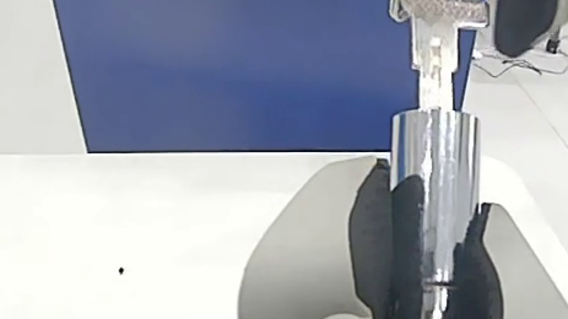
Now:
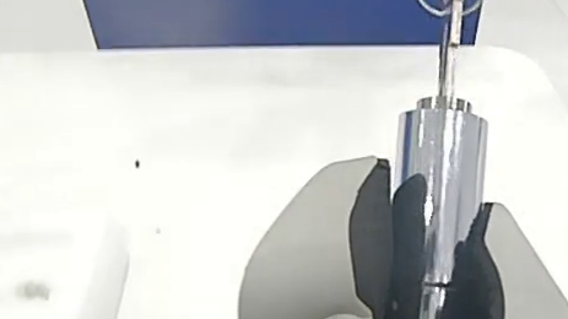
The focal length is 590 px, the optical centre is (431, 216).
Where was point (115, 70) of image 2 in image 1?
[104, 175]
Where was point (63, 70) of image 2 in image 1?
[51, 174]
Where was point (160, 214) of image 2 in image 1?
out of view
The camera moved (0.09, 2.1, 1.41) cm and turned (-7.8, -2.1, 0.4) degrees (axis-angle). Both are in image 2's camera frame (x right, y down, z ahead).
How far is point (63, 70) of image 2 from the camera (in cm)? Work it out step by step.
Match in image 1: (51, 174)
Lens distortion: too large to triangulate
Estimated depth ≈ 49.5 cm
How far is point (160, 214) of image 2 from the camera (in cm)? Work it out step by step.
Match in image 1: out of view, so can't triangulate
Estimated depth ≈ 39.4 cm
